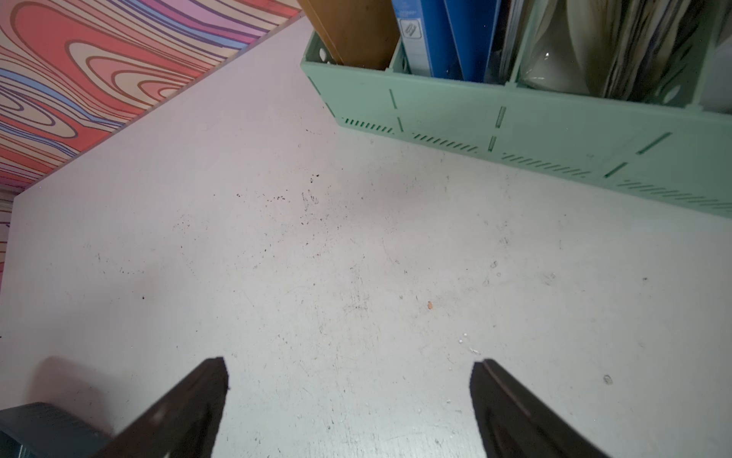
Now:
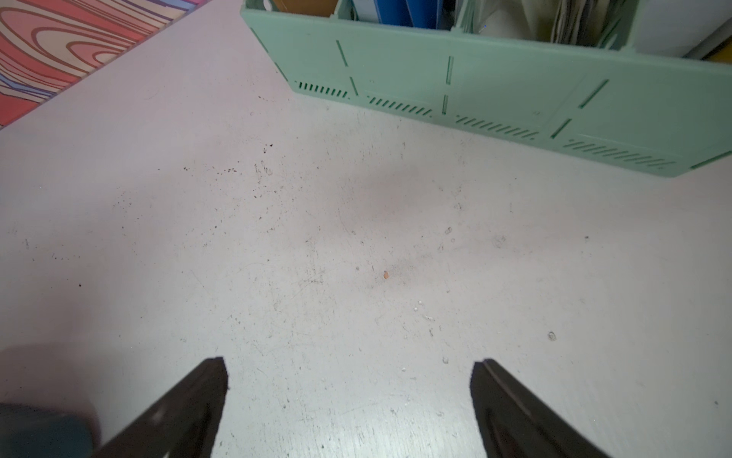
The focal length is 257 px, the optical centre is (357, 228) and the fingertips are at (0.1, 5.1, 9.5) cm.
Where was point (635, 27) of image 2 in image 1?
[701, 86]
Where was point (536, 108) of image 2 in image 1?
[589, 152]
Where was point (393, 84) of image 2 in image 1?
[441, 125]
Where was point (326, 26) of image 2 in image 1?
[381, 78]
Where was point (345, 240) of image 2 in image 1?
[388, 269]
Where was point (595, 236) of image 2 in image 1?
[654, 277]
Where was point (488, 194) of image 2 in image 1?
[536, 229]
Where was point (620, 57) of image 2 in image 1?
[685, 115]
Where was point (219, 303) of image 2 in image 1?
[267, 322]
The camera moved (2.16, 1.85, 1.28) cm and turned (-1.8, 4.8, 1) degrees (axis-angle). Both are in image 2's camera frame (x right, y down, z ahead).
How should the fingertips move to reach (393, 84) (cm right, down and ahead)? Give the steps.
Match in image 1: (441, 125)
Lens distortion: small, but non-square pixels can throw off triangulation
Depth: about 20.5 cm
Right of the camera: about 2.9 cm
Down from the camera: about -10.7 cm
From the fingertips = (right, down, depth) - fingertips = (2.9, -10.7, 20.5) - (0.1, 5.1, 9.5) = (2.8, -15.8, 11.0) cm
Would closing now pinch that exact spot? no
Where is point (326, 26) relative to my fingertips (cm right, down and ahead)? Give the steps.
Match in image 1: (381, 78)
Lens distortion: small
Corrected for the turn = (381, 78) rotated by (1.8, -4.8, -1) degrees = (357, 67)
Parallax in y = 67 - 26 = 41 px
Pixels from centre = 67 - 228 = -161 px
Depth = (focal length * move down - pixels from centre * move ahead) / parallax = (257 * 1.85 - (-161) * 1.28) / 41 = (475.45 - (-206.08)) / 41 = 681.53 / 41 = 16.6 cm
Right of the camera: about -2.0 cm
Down from the camera: about -12.2 cm
From the fingertips = (right, down, depth) - fingertips = (-2.0, -12.2, 16.6) - (0.1, 5.1, 9.5) = (-2.1, -17.3, 7.1) cm
Would closing now pinch that exact spot? no
